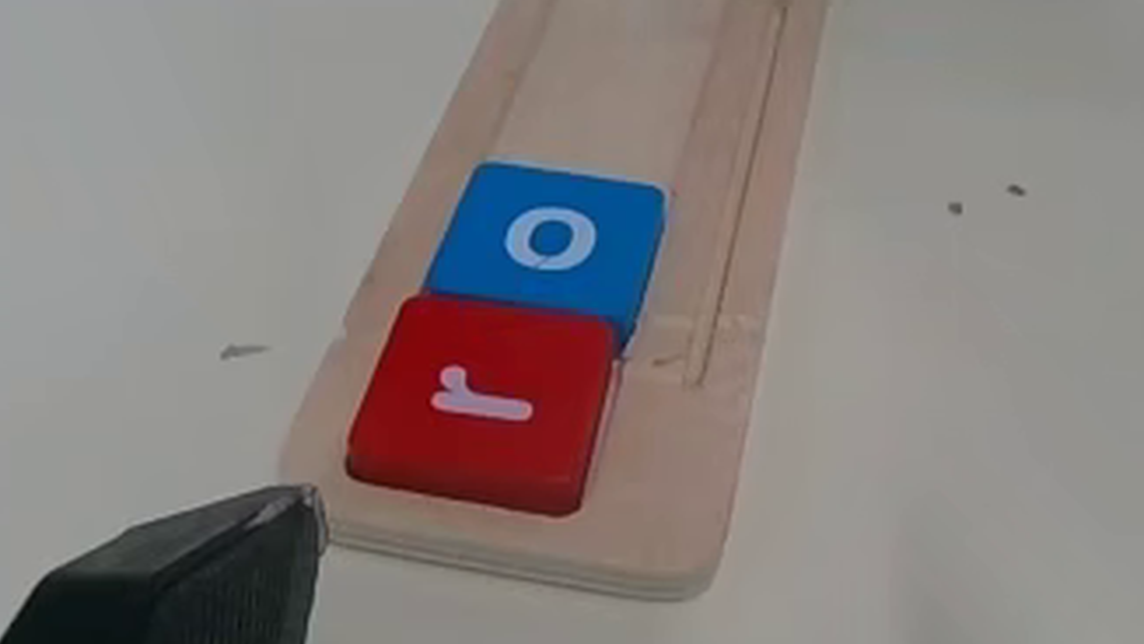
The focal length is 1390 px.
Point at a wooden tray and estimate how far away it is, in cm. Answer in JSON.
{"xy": [648, 50], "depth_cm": 27.8}
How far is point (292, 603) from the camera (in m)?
0.10
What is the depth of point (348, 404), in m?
0.21
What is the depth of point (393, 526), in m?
0.19
